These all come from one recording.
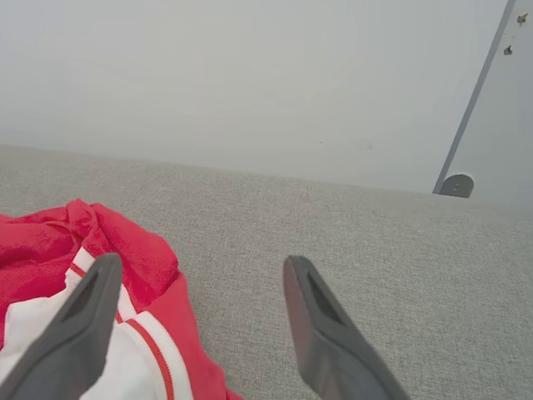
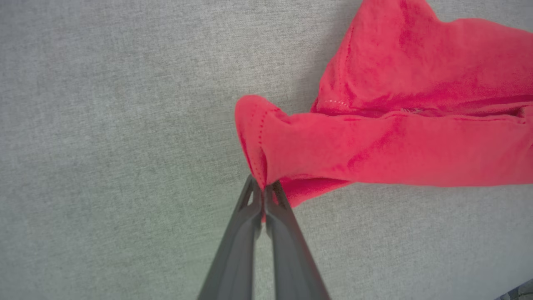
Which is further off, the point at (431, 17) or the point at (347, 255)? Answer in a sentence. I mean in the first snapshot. Measured from the camera, the farther of the point at (431, 17) and the point at (347, 255) is the point at (431, 17).
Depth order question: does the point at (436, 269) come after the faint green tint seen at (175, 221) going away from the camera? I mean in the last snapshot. Yes
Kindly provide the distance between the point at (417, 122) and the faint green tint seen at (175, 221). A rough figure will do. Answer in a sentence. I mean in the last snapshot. The estimated distance from the faint green tint seen at (175, 221) to the point at (417, 122) is 18 centimetres.
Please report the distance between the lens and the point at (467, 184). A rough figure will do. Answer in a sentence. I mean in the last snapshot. The distance between the lens and the point at (467, 184) is 16 centimetres.
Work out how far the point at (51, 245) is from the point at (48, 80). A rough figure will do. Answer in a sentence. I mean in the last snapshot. The distance separating the point at (51, 245) and the point at (48, 80) is roughly 11 centimetres.
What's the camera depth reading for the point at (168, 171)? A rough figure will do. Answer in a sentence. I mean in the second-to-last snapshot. Seen from the camera, the point at (168, 171) lies at a depth of 40 centimetres.
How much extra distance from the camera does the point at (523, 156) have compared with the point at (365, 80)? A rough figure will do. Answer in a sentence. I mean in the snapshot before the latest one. How much farther the point at (523, 156) is than the point at (365, 80) from the camera: 11 centimetres.
